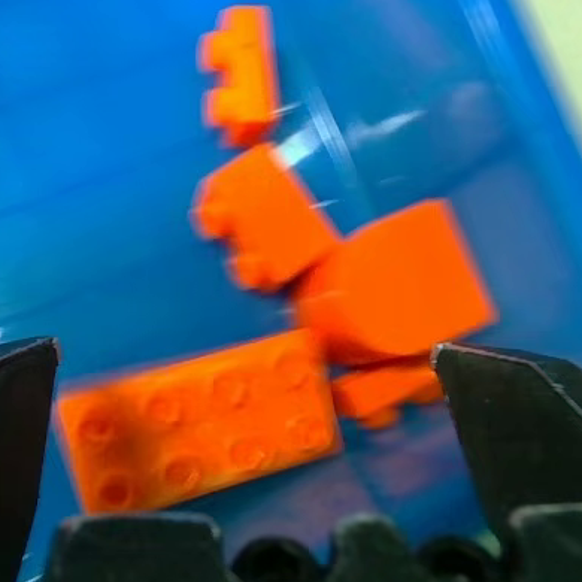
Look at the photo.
| the small orange block at x=254, y=206 longest dimension | 3 cm |
| the small orange block at x=254, y=206 - width | 2 cm |
| the long orange block at x=397, y=290 physical width | 4 cm |
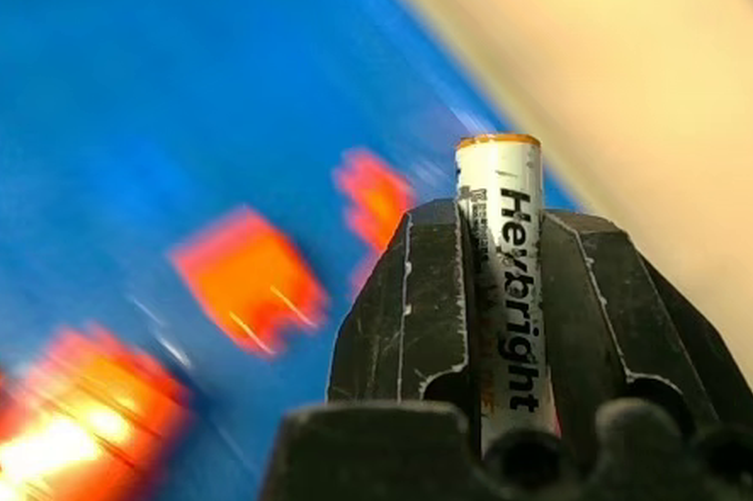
| the orange block at x=243, y=270 - width | 3 cm |
